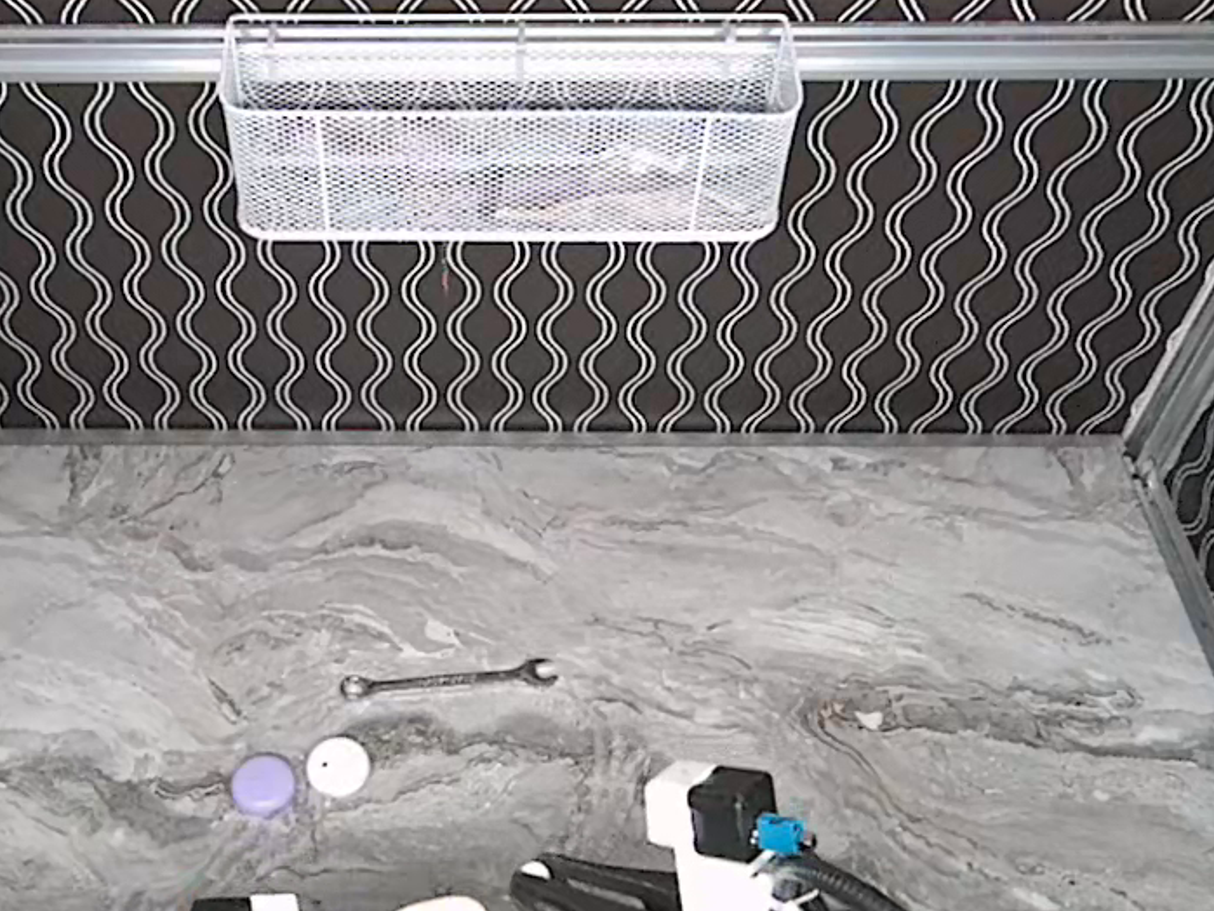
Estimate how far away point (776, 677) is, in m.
1.064
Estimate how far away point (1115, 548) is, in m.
1.155
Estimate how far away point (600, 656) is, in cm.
107.7
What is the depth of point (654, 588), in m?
1.124
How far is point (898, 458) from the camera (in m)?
1.215
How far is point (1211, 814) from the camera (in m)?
0.988
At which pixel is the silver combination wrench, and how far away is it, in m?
(536, 671), 1.062 m
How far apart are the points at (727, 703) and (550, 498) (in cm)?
26.2
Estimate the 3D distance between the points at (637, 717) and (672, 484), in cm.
25.9
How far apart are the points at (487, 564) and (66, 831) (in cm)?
41.1
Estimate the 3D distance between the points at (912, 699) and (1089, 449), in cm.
36.6
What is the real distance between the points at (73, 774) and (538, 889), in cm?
52.6
